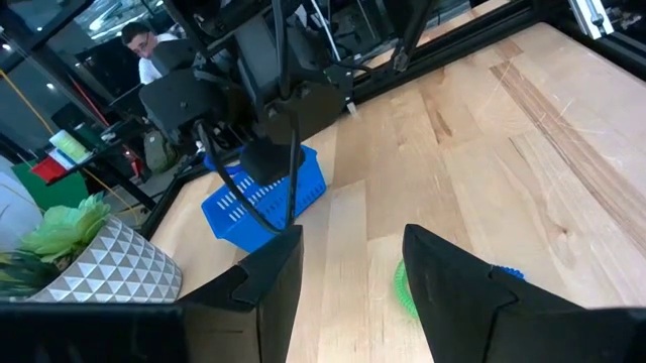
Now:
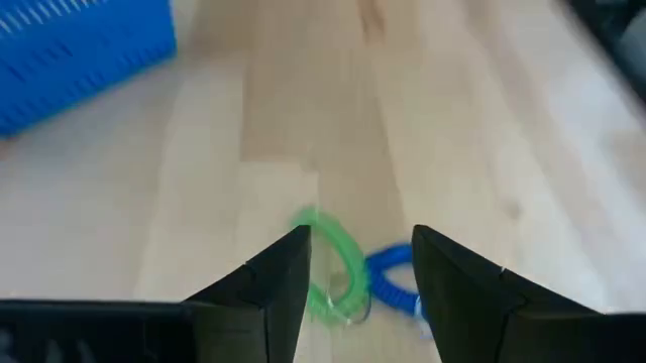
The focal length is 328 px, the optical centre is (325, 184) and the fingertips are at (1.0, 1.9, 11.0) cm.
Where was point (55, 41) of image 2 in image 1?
[269, 204]
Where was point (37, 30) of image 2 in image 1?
[263, 200]
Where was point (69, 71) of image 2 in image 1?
[276, 216]
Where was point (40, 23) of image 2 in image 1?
[264, 195]
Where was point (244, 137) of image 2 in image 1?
[368, 226]
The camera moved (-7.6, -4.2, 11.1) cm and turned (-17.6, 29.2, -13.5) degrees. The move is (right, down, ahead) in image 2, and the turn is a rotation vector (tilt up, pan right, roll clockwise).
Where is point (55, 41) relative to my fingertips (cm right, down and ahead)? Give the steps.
In image 1: (269, 204)
Lens distortion: small, but the shift is too small to rely on once the turn is undone
Estimated depth ≈ 19.3 cm
Right of the camera ≈ -16.1 cm
Down from the camera ≈ -8.5 cm
Offset = (right, down, depth) - fingertips = (-16.1, -8.5, 19.3) - (1.0, 1.9, 11.0) = (-17.1, -10.4, 8.3) cm
Between the fingers? no
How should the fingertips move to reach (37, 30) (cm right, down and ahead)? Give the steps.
In image 1: (263, 200)
Lens distortion: small, but the shift is too small to rely on once the turn is undone
Estimated depth ≈ 18.4 cm
Right of the camera ≈ -16.3 cm
Down from the camera ≈ -8.8 cm
Offset = (right, down, depth) - fingertips = (-16.3, -8.8, 18.4) - (1.0, 1.9, 11.0) = (-17.3, -10.7, 7.4) cm
Between the fingers? no
